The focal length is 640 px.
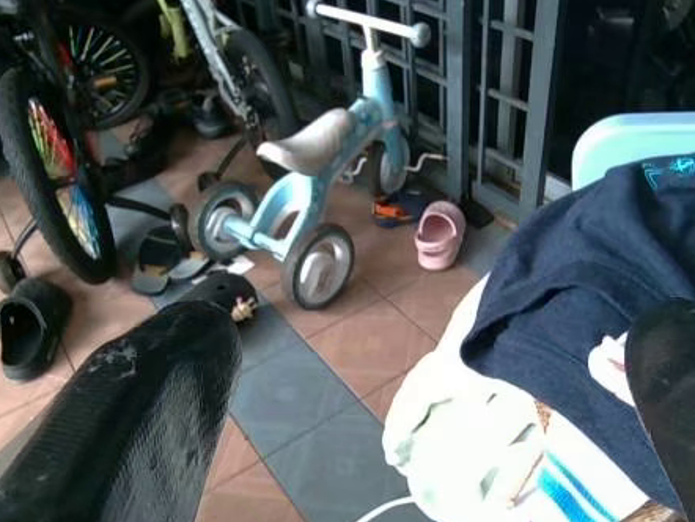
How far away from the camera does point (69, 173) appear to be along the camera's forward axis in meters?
1.320

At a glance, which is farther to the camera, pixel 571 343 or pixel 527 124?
pixel 527 124

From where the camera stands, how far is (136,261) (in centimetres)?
141.4

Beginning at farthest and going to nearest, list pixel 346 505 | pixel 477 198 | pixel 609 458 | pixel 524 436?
pixel 477 198, pixel 346 505, pixel 524 436, pixel 609 458

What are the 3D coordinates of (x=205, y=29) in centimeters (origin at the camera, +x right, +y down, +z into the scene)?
(-33.1, -54.6, 158.0)

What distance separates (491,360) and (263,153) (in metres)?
0.980

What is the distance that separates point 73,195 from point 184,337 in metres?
1.362

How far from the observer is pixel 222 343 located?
0.093 meters

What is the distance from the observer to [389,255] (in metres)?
1.333

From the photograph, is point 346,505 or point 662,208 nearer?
point 662,208

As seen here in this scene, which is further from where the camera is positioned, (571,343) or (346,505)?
(346,505)

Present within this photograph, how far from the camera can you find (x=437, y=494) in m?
0.402

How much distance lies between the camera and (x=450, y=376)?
383 mm

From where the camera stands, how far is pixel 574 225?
30.9 cm

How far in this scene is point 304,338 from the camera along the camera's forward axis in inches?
46.63

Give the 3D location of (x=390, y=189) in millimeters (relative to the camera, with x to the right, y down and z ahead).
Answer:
(99, -157, 1426)

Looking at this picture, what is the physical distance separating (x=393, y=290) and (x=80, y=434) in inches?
47.02

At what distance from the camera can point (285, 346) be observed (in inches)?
46.35

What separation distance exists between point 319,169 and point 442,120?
1.083 feet

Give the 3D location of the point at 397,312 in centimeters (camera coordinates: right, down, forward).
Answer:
(9.6, 9.7, 120.6)

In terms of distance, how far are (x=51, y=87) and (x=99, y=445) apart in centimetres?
143.7

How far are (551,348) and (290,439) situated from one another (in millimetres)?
821

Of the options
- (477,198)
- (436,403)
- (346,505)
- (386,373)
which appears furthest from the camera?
(477,198)
